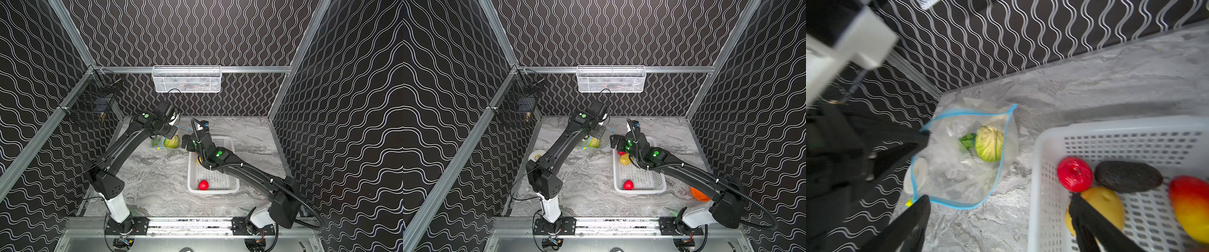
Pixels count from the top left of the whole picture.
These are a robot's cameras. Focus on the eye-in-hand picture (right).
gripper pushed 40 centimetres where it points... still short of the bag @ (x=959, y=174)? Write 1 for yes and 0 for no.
0

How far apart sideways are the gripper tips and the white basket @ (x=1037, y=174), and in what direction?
6.4 centimetres right.

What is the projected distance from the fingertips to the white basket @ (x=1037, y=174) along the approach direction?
Approx. 11.2 centimetres.

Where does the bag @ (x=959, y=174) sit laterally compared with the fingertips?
12.7 centimetres left.

